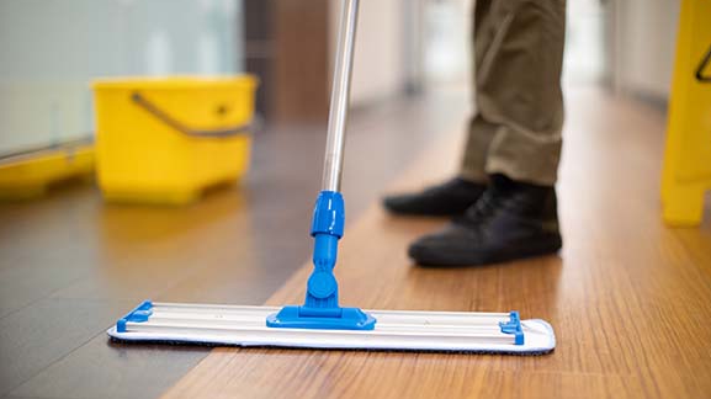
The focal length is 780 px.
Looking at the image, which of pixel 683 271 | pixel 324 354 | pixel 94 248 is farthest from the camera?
pixel 94 248

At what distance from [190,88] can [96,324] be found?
90 cm

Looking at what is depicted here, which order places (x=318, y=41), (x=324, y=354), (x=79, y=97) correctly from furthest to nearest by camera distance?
1. (x=318, y=41)
2. (x=79, y=97)
3. (x=324, y=354)

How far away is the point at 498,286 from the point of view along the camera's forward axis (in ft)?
3.53

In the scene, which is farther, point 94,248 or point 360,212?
point 360,212

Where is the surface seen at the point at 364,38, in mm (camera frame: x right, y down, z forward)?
(52, -967, 4708)

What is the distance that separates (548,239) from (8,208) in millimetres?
1135

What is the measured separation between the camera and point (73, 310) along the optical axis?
0.98 m

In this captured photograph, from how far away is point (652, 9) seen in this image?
500cm

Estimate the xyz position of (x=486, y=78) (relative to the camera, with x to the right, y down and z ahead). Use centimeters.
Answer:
(21, -20, 127)

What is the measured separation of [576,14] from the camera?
797 cm

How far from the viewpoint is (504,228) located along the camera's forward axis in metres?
1.21

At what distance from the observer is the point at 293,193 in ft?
6.13

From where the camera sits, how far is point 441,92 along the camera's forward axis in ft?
22.8

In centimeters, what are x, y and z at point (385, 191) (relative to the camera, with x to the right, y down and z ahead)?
(7, -2, 191)

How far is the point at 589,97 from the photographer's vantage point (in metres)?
5.85

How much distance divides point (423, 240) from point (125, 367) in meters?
0.54

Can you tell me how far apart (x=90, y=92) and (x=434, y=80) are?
6.82m

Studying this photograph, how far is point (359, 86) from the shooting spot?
459 centimetres

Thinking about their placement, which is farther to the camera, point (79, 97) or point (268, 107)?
point (268, 107)

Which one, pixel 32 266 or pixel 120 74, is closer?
pixel 32 266

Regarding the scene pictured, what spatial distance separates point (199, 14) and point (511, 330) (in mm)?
2208

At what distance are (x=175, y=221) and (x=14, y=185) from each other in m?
0.46
